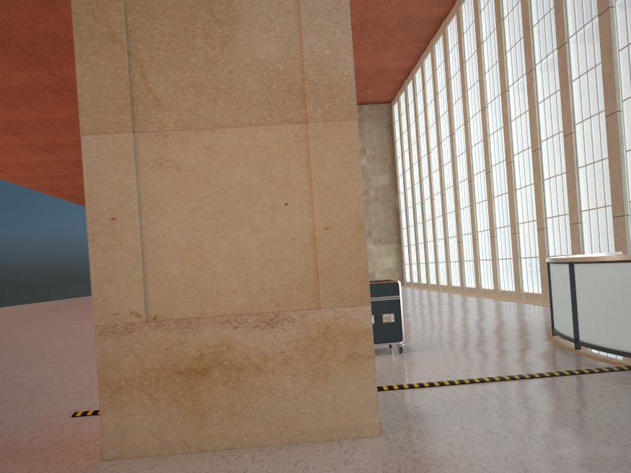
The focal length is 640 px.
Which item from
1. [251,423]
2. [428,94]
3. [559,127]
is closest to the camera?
[251,423]

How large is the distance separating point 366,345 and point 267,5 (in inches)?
154

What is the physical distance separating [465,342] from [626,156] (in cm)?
1112

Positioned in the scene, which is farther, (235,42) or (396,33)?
(396,33)

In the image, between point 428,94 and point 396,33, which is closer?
point 396,33

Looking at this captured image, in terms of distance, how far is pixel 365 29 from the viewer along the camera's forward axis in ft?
139

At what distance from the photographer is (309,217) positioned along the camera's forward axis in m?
7.11

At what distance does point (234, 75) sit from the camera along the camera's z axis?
7150 millimetres

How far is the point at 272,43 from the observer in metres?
7.19

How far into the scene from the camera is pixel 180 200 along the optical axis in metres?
7.05

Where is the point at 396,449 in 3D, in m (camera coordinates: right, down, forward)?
(0.82, 2.17, 6.40)

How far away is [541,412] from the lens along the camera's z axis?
7455 mm

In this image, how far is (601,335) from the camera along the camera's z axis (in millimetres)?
10847

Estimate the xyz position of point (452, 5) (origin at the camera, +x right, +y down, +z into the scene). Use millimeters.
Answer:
(8365, -14078, 39523)

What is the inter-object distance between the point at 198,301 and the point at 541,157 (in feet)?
79.2

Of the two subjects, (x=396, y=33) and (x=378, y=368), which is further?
(x=396, y=33)

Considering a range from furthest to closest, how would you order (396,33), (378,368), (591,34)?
1. (396,33)
2. (591,34)
3. (378,368)

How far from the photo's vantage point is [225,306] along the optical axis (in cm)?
700

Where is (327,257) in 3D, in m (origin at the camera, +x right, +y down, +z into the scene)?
(0.14, 0.24, 7.06)

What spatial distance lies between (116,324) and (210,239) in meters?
1.37

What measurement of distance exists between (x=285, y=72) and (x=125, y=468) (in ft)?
14.9

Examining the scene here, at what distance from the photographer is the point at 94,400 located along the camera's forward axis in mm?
10412

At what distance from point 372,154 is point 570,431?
185ft
